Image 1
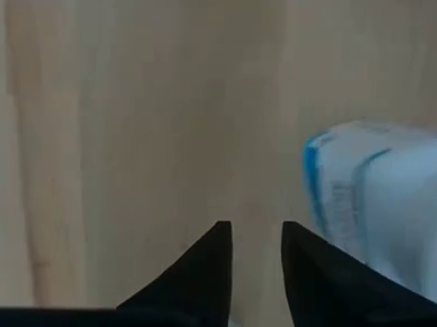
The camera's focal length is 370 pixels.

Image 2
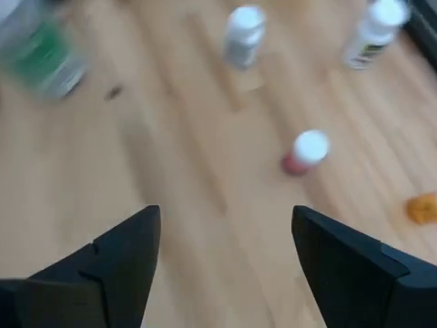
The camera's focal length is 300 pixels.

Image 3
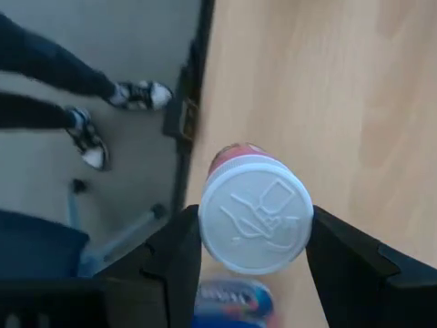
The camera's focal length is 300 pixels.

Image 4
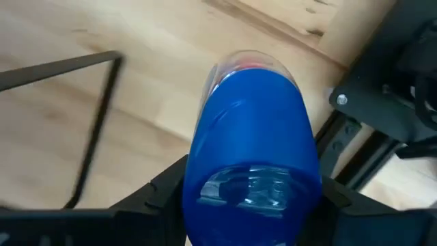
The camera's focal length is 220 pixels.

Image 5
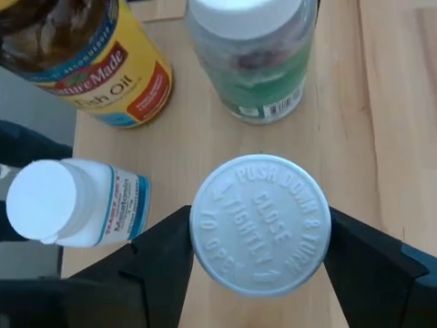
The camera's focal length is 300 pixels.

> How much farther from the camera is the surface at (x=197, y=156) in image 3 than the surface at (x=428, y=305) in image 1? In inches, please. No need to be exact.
7 inches.
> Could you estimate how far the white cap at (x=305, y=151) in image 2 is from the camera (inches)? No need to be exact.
About 14 inches.
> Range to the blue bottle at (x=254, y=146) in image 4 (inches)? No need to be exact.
About 2 inches.
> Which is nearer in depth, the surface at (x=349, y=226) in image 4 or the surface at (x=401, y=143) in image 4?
The surface at (x=349, y=226) in image 4.
